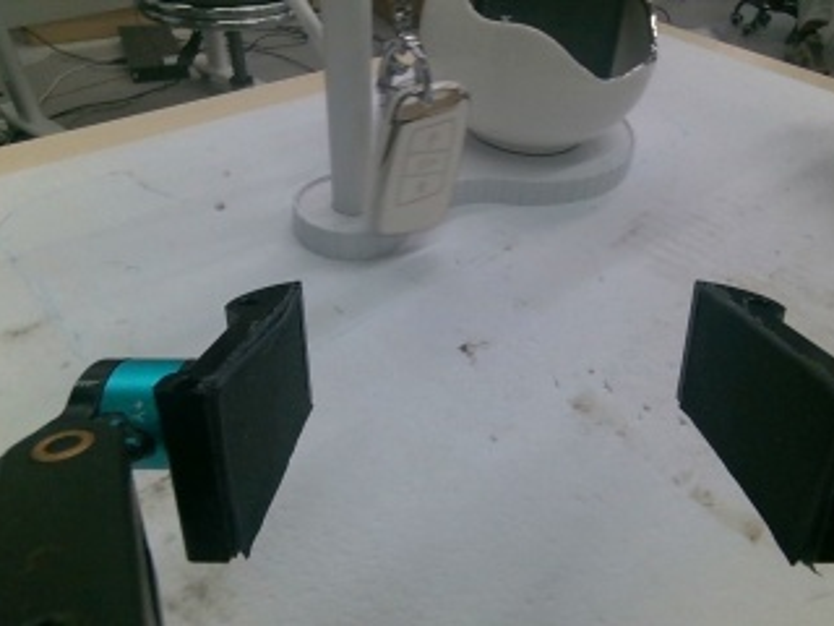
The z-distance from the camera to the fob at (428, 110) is 0.23 m.
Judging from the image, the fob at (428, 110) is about 0.06 m long.
